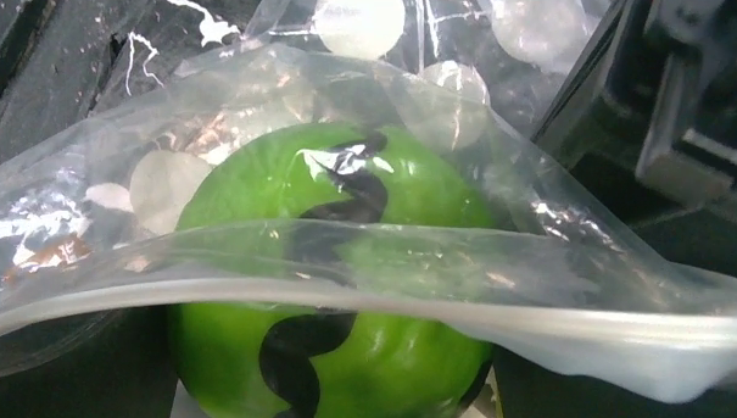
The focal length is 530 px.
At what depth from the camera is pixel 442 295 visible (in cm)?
8.1

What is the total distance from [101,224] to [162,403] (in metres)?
0.068

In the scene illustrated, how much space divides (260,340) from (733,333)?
70mm

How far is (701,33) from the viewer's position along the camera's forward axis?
7.3 centimetres

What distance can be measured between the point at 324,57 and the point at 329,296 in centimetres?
10.7

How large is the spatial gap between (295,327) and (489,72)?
0.120 m

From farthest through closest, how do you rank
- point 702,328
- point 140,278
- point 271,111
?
point 271,111
point 140,278
point 702,328

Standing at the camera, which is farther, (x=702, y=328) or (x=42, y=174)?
(x=42, y=174)

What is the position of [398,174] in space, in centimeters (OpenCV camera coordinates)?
(0.5, -0.6, 9.6)

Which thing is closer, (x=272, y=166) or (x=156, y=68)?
(x=272, y=166)

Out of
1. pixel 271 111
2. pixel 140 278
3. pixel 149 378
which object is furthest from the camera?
pixel 271 111

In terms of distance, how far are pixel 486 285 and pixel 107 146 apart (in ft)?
0.446

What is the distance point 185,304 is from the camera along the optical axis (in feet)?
0.329

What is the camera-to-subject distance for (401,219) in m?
0.095

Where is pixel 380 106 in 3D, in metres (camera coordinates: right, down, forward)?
(0.003, -0.031, 0.159)

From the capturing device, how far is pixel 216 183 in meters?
0.105

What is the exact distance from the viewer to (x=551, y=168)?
0.337 feet

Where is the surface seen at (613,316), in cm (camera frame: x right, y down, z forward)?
(3.3, 1.4, 7.2)

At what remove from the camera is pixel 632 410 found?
0.243 feet

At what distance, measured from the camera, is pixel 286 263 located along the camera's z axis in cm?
8.6

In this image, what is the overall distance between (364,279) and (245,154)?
0.128 feet

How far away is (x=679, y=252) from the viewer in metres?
0.111

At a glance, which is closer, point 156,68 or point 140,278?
point 140,278
